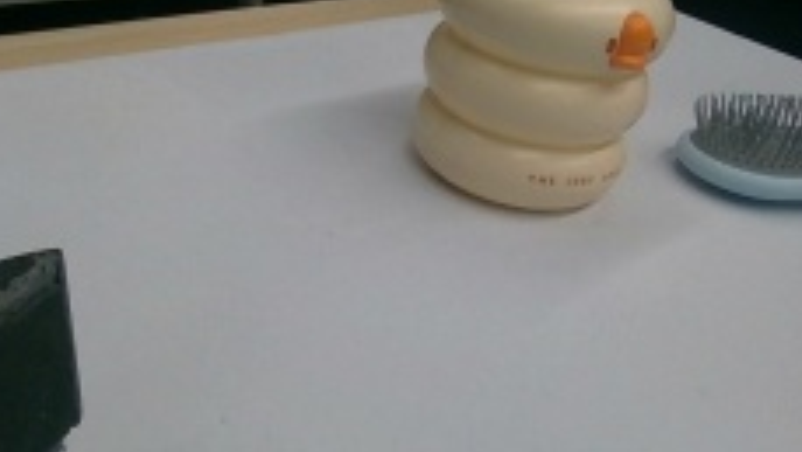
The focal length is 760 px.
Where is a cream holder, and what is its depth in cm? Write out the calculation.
Pixel: (544, 75)
Endpoints: (429, 40), (641, 111)
Size in the image = √((641 − 429)² + (111 − 40)²) = 224 px
Actual size ≈ 9.7 cm
Depth = focal length × actual size ÷ size in the image = 760 × 9.7 ÷ 224 = 32.9 cm
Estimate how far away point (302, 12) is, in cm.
56.1
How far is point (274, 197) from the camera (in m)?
0.33
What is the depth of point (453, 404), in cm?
24.1
